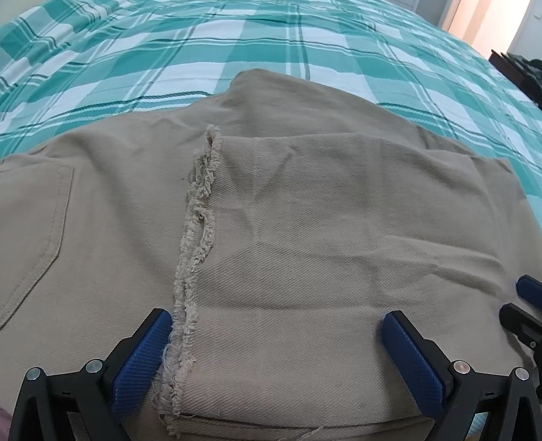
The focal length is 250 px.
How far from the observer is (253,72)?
19.2 cm

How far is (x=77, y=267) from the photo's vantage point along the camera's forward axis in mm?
98

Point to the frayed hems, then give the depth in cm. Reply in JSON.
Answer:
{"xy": [193, 232], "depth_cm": 12.1}

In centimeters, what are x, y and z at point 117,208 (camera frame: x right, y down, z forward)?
(-8.9, -0.9, 12.6)

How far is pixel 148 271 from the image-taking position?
0.105m

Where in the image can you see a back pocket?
(13, 237)

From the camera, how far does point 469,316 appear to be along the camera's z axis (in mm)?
96

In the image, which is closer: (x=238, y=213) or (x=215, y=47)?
(x=238, y=213)

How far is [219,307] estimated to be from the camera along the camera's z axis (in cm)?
9.8

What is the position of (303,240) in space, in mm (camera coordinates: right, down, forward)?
(16, 10, 122)

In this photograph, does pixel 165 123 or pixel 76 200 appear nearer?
pixel 76 200

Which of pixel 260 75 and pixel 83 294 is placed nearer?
pixel 83 294

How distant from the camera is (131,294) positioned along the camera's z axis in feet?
0.318

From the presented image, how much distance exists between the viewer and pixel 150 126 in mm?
170

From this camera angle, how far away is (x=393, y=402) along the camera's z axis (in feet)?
0.242

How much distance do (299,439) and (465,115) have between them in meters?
0.410

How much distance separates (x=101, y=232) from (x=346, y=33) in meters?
0.491

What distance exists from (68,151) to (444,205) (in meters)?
0.286
